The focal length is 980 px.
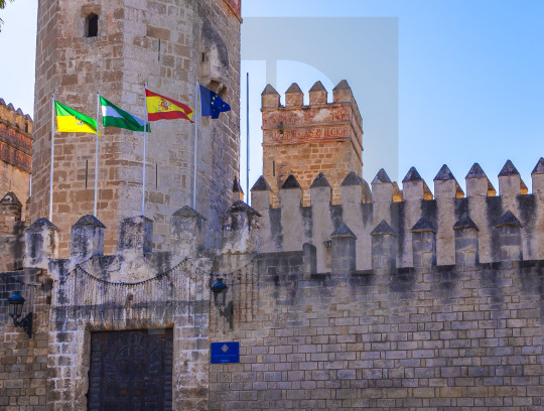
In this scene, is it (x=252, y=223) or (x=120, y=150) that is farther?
(x=120, y=150)

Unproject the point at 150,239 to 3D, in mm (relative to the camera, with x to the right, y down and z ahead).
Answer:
(-1809, 496, 14686)

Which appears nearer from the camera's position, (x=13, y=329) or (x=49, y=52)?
(x=13, y=329)

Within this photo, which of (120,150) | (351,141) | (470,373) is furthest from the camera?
(351,141)

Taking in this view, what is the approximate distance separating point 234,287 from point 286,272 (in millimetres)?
794

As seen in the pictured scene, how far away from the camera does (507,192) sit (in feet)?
61.4

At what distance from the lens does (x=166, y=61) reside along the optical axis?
18.0 m

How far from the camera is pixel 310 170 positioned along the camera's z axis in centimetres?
2512

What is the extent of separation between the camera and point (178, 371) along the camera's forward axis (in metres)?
14.1

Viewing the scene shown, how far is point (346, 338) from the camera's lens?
44.7 feet

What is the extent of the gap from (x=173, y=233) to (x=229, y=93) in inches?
238

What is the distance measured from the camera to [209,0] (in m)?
19.6

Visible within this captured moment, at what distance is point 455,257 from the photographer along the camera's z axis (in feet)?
43.5

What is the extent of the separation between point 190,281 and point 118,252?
3.95 ft

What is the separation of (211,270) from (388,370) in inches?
113

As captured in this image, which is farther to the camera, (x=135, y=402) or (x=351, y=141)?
(x=351, y=141)

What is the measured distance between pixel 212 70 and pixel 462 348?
26.9 feet

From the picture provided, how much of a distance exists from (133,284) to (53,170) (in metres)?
4.03

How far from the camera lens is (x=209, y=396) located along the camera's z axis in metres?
14.0

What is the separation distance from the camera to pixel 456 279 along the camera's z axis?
13283mm

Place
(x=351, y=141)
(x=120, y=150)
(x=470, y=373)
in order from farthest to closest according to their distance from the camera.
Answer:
1. (x=351, y=141)
2. (x=120, y=150)
3. (x=470, y=373)

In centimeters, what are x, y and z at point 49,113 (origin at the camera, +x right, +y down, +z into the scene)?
(-408, -170, 1793)

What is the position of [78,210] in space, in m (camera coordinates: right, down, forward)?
(-3.40, 0.07, 17.24)
